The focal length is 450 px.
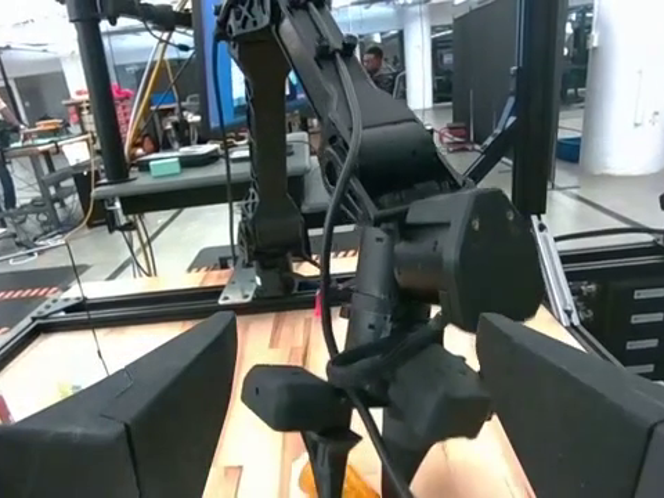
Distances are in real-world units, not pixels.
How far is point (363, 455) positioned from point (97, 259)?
3.419 metres

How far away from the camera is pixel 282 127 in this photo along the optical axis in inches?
20.92

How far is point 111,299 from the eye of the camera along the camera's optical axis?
70.9 cm

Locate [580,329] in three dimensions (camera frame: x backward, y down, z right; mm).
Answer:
(-529, 95, 290)

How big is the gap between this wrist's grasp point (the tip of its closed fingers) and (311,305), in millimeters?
535

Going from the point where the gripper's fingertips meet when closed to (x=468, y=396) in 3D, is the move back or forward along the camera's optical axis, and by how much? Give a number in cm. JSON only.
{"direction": "forward", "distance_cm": 14.1}

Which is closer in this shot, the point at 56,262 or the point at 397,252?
the point at 397,252

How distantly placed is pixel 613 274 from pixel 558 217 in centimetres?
274.2

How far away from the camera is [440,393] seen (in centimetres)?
24.6

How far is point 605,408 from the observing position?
0.066 metres

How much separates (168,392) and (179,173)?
3.198 feet

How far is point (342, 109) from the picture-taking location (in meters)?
0.307

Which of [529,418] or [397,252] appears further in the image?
[397,252]

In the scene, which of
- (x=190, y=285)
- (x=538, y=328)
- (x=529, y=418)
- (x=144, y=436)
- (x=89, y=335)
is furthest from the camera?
(x=190, y=285)

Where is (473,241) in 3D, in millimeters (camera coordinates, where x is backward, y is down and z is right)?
(-222, -4, 69)

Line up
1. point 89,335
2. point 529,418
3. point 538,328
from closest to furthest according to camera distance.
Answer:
1. point 529,418
2. point 538,328
3. point 89,335

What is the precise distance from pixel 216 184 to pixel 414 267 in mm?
740

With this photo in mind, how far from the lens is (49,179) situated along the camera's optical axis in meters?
3.773

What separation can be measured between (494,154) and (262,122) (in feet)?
0.972

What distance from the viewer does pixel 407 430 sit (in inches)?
10.26

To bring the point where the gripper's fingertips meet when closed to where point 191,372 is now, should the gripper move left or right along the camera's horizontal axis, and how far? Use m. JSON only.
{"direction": "left", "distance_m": 0.031}

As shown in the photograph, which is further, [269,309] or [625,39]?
[625,39]

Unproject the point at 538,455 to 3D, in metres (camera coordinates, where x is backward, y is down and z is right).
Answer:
(-0.082, 0.038, 0.038)

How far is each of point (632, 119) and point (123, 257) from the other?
3990mm

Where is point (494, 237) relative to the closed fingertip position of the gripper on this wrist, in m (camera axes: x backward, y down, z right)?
(-0.119, -0.026, 0.075)

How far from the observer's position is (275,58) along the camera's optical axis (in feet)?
1.555

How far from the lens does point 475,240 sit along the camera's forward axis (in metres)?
0.223
